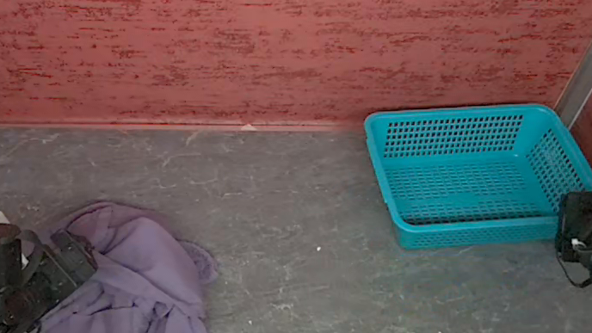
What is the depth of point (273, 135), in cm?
123.6
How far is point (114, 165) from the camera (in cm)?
118.8
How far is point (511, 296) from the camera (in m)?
1.01
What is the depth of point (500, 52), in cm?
112.9
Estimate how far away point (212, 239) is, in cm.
107.5
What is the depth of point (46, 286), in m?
0.71
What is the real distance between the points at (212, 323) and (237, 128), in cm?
44.2
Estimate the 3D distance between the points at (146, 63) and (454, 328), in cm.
69.8
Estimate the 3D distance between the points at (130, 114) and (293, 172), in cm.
35.4
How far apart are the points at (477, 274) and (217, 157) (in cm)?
50.8
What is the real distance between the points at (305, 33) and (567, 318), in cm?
63.2
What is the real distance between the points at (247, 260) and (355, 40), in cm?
43.3
